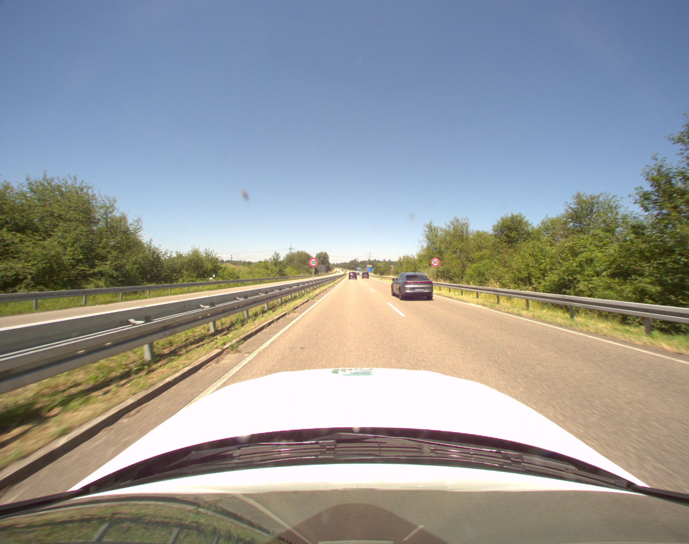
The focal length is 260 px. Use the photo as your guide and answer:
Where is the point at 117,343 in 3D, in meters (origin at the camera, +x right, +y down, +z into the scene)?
(-3.11, 0.96, 3.45)

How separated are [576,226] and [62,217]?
33.0 meters

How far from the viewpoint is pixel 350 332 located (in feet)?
21.3

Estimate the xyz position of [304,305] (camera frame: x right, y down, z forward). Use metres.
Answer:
(-2.10, 1.64, 12.10)

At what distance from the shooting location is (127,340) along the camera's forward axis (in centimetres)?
367

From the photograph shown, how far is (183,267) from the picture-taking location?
92.6 feet

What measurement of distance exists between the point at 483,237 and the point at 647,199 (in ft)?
62.6

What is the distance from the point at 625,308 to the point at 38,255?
2661 cm

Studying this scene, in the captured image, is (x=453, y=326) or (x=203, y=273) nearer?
(x=453, y=326)

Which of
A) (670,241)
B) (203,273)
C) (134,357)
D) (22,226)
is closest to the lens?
(134,357)

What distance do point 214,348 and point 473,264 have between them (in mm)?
20725

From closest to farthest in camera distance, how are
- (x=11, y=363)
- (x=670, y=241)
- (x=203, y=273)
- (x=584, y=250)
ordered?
(x=11, y=363), (x=670, y=241), (x=584, y=250), (x=203, y=273)

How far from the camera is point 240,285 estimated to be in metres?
29.9

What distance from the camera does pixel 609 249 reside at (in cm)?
1005

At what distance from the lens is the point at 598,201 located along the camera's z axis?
1319cm

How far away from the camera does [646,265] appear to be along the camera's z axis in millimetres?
8438

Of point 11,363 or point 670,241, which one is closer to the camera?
point 11,363

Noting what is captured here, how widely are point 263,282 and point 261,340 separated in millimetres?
33756

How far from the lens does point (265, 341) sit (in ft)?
18.7

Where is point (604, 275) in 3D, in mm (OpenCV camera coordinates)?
(9971, 190, 10093)

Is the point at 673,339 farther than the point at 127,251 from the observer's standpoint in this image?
No

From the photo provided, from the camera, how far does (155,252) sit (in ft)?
83.2

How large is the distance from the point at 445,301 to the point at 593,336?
7.12m
